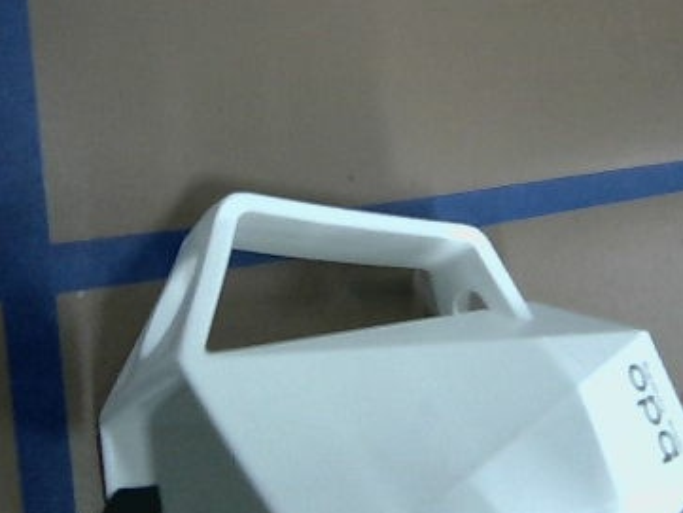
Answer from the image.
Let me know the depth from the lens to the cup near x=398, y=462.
Around 14.2 cm.
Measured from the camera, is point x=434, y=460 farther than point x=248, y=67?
no
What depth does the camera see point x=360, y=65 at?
20.7 cm.
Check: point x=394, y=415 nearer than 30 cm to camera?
yes
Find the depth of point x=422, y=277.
Estimated at 22.0 cm.
